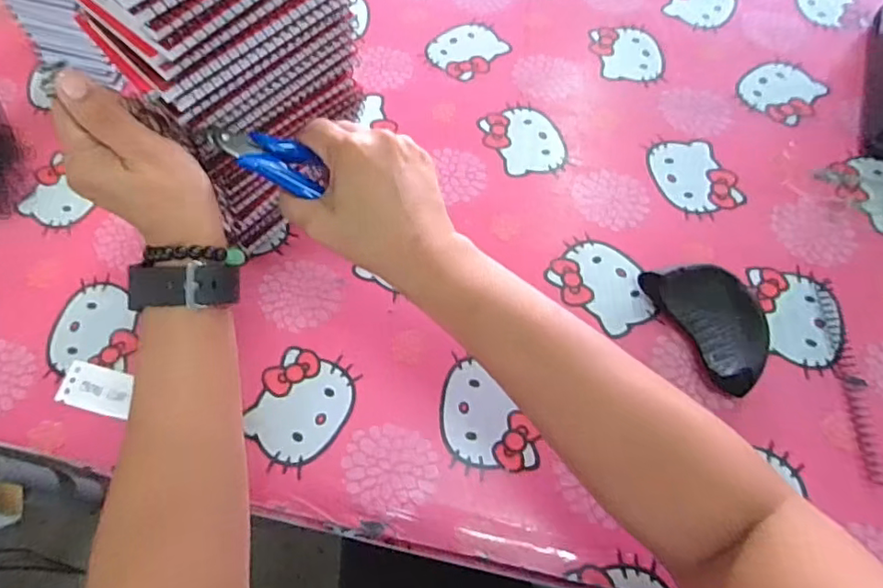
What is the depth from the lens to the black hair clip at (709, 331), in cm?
44.3
